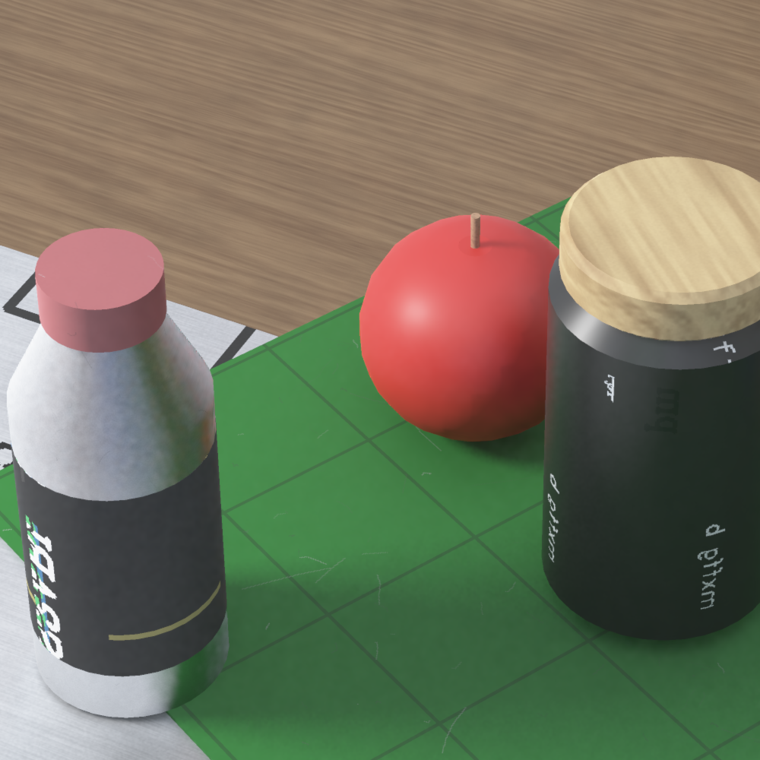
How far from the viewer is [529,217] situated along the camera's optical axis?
101.0 centimetres

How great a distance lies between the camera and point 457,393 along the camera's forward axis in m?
0.903

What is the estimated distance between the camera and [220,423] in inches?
37.14

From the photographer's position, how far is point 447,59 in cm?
267.8

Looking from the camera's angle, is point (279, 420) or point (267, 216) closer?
point (279, 420)

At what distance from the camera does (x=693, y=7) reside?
2726 millimetres

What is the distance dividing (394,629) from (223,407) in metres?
0.099

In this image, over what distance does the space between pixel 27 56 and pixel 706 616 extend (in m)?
1.883

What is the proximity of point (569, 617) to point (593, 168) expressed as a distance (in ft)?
5.592

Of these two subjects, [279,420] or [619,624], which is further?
[279,420]

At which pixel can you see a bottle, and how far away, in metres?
[118,484], 0.808 metres

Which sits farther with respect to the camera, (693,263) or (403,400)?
(403,400)

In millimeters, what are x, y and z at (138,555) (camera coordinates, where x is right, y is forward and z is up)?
(-58, 824, -42)

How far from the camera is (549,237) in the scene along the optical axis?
3.290ft

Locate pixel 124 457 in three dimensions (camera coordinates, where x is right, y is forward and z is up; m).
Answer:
(-0.060, 0.803, -0.018)

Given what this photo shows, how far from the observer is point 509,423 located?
913mm

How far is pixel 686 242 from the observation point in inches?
32.04

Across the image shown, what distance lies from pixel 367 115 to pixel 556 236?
5.350 ft
